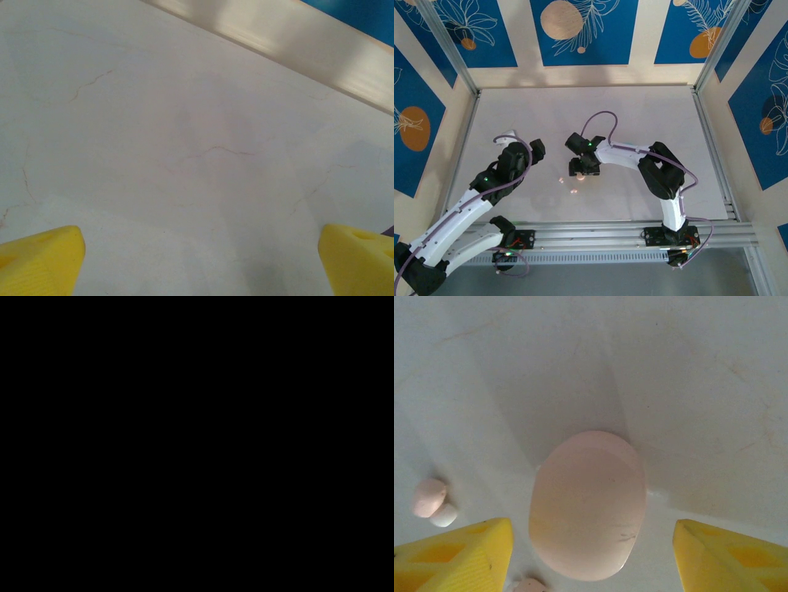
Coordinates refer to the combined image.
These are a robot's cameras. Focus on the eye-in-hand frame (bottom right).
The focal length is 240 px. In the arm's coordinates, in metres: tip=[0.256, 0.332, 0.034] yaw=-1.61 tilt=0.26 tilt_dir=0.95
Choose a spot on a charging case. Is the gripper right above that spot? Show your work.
Charging case: at (588, 506)
Spot straight below the gripper: (593, 530)
Error right in the image: about -0.002 m
Error up in the image: about 0.014 m
Image right, in the arm's axes = (cos(yaw), sin(yaw)) = (cos(-1.61), sin(-1.61)) = (-0.039, -0.999)
Image up, in the arm's axes = (-sin(yaw), cos(yaw)) = (0.999, -0.039)
Move = error right * image right + error up * image up = -0.002 * (-0.039, -0.999) + 0.014 * (0.999, -0.039) = (0.014, 0.001) m
New position = tip + move = (0.256, 0.332) + (0.014, 0.001) = (0.270, 0.333) m
Distance to move = sqrt(0.014^2 + 0.001^2) = 0.014 m
Lined up (within 0.02 m)? 0.014 < 0.02, so yes
